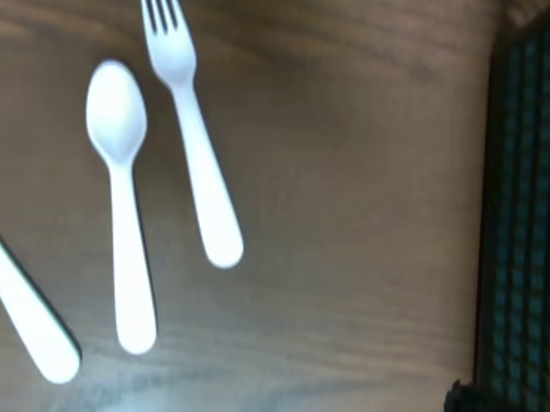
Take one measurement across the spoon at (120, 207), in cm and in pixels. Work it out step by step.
Physical span ≈ 16.4 cm
Opposite edges: (114, 60), (127, 350)
Span in pixels = sqrt((127 - 114)^2 + (350 - 60)^2) = 290 px
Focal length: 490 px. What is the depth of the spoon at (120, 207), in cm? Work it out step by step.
Depth = focal length * physical span / span in pixels = 490 * 16.4 / 290 = 27.7 cm
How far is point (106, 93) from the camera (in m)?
0.268
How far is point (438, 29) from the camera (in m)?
0.289
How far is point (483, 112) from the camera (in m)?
0.292
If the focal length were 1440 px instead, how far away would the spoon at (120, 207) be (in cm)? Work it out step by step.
Depth = focal length * physical span / span in pixels = 1440 * 16.4 / 290 = 81.4 cm
